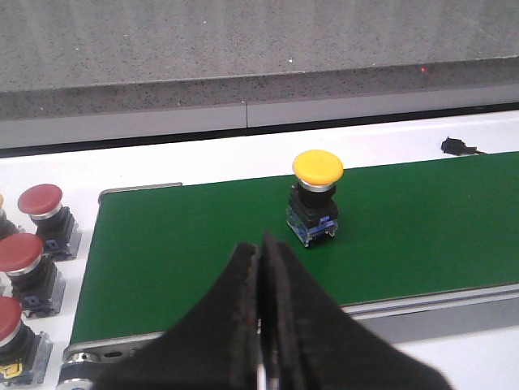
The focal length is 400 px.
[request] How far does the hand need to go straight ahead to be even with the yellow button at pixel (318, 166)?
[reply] About 19.1 centimetres.
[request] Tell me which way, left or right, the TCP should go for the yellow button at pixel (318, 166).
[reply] Right.
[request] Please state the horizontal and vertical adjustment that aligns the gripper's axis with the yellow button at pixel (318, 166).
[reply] Right: 4.7 centimetres; down: 2.7 centimetres.
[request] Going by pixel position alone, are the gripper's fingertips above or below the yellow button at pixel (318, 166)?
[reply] Below.
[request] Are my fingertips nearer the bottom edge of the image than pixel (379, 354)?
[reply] No.
